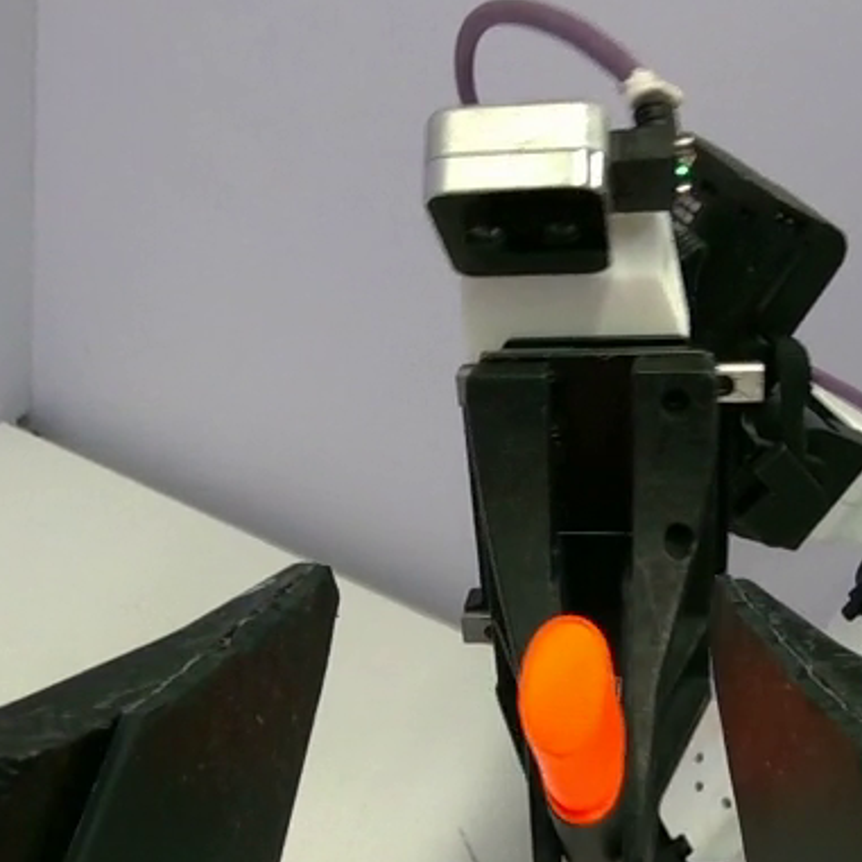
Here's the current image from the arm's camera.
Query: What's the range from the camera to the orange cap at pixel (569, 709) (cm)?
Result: Around 15.5 centimeters.
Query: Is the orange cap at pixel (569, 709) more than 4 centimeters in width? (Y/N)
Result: N
